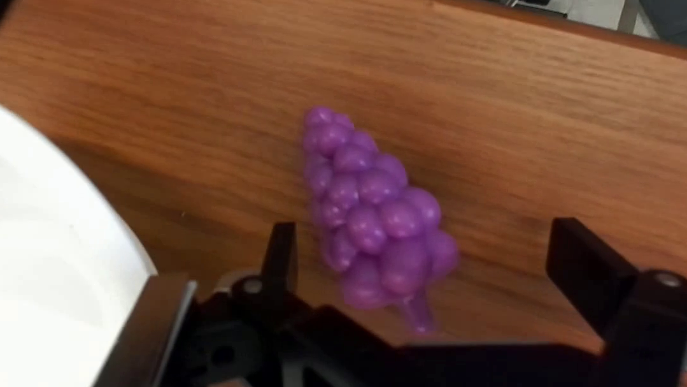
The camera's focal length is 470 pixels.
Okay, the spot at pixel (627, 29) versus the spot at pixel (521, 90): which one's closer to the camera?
the spot at pixel (521, 90)
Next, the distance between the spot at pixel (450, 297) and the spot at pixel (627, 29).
about 907 mm
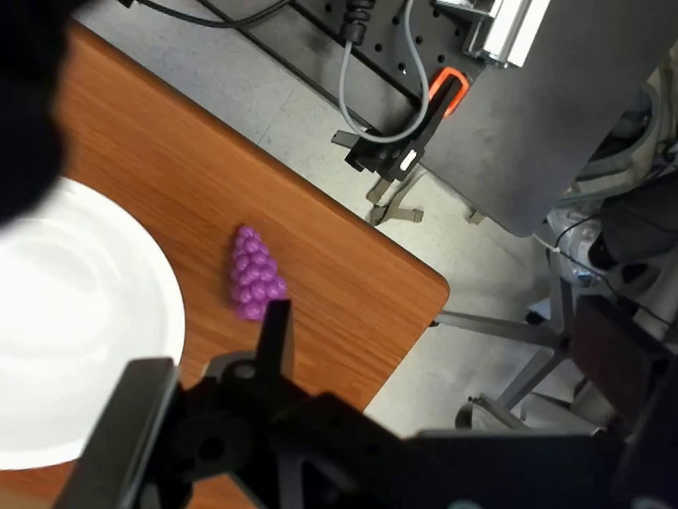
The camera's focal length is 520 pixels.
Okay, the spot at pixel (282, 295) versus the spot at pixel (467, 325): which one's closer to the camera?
the spot at pixel (282, 295)
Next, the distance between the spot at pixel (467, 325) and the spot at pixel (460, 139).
about 925 mm
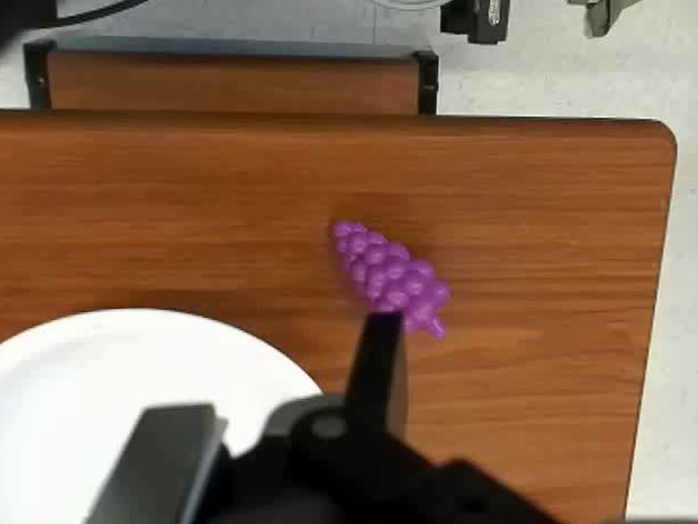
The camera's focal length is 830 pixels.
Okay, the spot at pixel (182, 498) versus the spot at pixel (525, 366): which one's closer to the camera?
the spot at pixel (182, 498)
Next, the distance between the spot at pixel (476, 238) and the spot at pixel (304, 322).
about 111 mm
